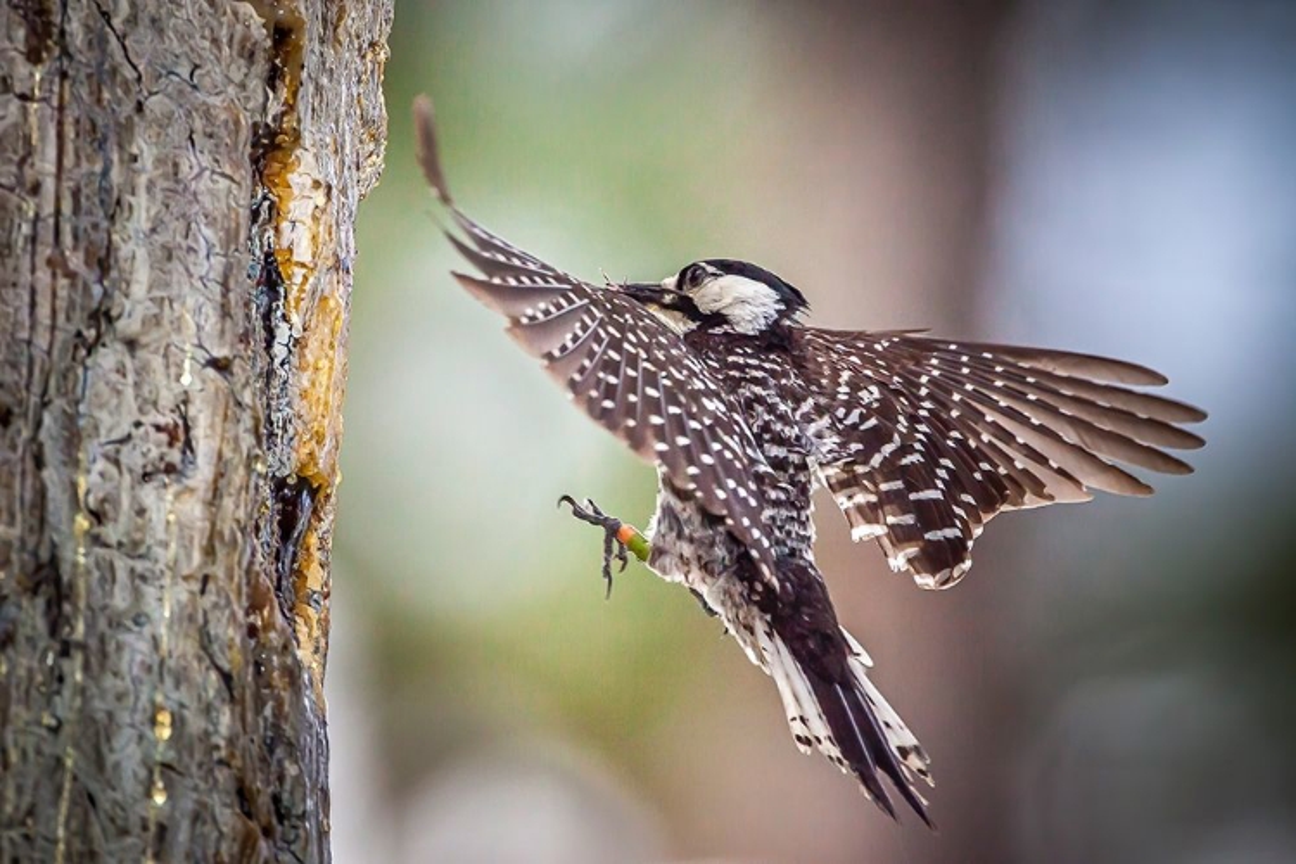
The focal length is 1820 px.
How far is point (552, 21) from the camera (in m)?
0.52
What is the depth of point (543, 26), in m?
0.52
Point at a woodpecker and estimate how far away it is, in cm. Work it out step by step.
Pixel: (802, 436)
Edge pixels: (457, 277), (1148, 491)
Span in the image = √((1148 − 457)² + (491 − 277)²) = 723 px
Actual span ≈ 19.5 cm
Depth = focal length × actual span / span in the image = 1820 × 19.5 / 723 = 49.1 cm
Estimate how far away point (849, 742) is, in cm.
45.2
